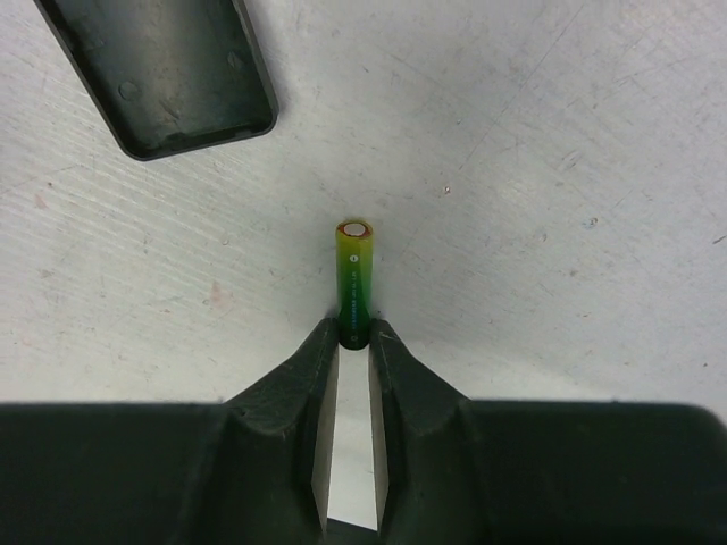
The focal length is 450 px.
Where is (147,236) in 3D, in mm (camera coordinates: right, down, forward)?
(-61, -10, 128)

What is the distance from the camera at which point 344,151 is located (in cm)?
11.1

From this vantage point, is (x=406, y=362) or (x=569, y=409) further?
(x=406, y=362)

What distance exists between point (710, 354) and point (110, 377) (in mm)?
218

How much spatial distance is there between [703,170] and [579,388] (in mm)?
89

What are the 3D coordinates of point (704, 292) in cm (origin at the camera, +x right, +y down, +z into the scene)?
(10.6, 0.7, 13.6)

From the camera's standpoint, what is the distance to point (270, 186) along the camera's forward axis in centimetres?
11.7

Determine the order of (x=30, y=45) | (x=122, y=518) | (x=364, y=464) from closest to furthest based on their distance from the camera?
(x=122, y=518)
(x=30, y=45)
(x=364, y=464)

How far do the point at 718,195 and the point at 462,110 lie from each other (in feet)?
0.240

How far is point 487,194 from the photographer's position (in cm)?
11.7

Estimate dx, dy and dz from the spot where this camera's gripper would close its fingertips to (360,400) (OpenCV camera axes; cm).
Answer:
(0.3, 3.2, 2.5)

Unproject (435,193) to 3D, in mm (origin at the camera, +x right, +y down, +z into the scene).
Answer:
(20, -20, 117)

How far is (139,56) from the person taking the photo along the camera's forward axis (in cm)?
9.5

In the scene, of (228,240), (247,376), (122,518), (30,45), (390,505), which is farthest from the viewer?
(247,376)

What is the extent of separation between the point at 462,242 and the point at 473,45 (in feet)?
0.169

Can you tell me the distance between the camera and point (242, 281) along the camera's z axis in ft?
0.451

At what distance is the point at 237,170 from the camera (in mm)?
114

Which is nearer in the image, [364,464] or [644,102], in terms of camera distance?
[644,102]

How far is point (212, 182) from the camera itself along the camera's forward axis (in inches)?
4.59

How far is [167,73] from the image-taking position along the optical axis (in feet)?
0.317

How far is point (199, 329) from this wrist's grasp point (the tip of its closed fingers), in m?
0.052

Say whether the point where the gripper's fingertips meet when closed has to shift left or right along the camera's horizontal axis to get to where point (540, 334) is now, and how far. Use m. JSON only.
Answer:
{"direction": "right", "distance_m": 0.063}

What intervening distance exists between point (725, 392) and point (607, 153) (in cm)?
12.1

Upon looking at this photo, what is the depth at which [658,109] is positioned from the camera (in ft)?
0.336

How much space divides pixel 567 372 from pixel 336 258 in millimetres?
97

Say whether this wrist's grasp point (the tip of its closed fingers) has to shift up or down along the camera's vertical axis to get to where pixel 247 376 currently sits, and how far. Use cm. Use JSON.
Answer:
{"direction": "down", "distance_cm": 2.1}

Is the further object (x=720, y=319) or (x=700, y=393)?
(x=700, y=393)
